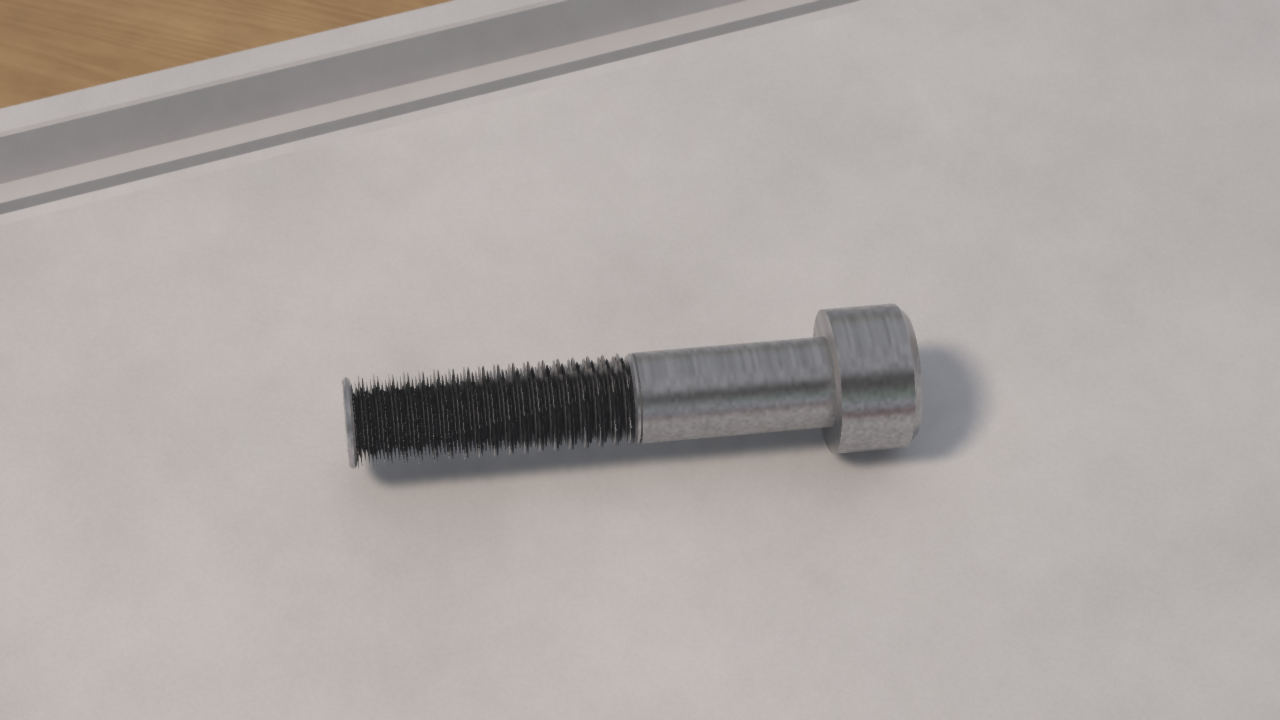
range the spot at 727,682 to the bolt at 664,395 = 6.2 centimetres
range the spot at 462,395 to the spot at 1178,597 = 15.5 centimetres
range the spot at 533,546 to the spot at 850,493 = 6.9 centimetres
range the spot at 36,545 to the spot at 627,111 = 18.2 centimetres
depth at the bolt at 664,395 = 58.6 centimetres
depth of the spot at 850,493 = 60.0 centimetres
camera-to-spot at 727,682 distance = 56.6 centimetres
the spot at 1178,597 camera depth = 58.4 centimetres
